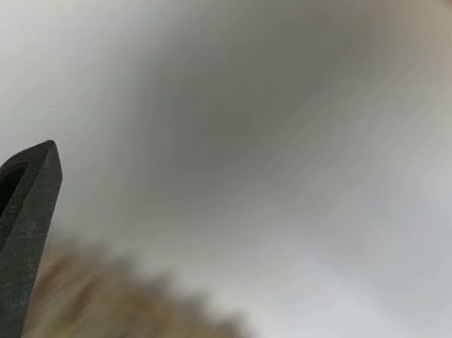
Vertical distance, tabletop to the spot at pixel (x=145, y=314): 3.1 cm
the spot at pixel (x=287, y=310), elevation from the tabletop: 0.0 cm
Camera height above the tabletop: 30.7 cm
